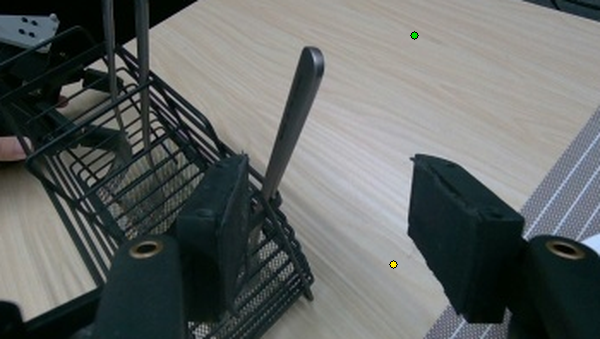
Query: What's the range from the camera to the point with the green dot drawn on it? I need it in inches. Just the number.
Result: 16.3
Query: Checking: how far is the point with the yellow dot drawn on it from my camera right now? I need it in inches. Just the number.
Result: 10.5
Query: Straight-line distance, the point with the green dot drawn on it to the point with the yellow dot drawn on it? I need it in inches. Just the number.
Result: 10.7
